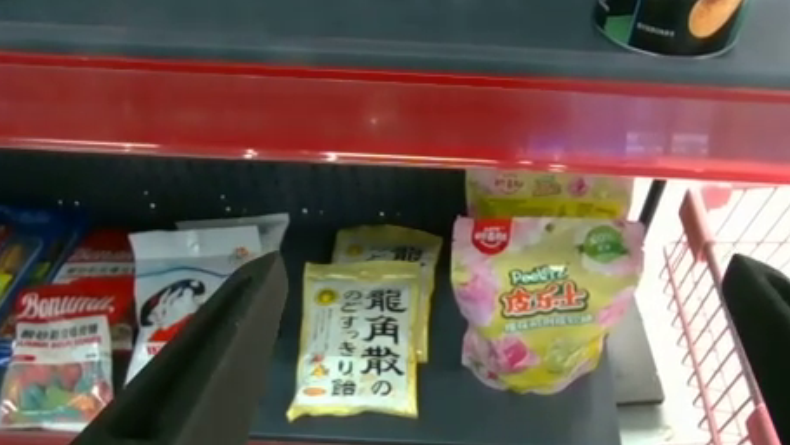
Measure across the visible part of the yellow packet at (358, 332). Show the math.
Actual size ≈ 12.9 cm
Endpoints: (301, 331), (419, 335)
Apparent size = √((419 − 301)² + (335 − 331)²) = 118 px
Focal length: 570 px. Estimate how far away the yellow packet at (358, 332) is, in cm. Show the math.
Distance from the camera = focal length × actual size ÷ apparent size = 570 × 12.9 ÷ 118 = 62.3 cm
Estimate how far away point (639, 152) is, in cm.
25.3
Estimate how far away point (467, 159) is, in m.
0.253
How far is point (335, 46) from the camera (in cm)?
24.0
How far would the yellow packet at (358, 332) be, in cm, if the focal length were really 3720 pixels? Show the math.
Distance from the camera = focal length × actual size ÷ apparent size = 3720 × 12.9 ÷ 118 = 406.7 cm
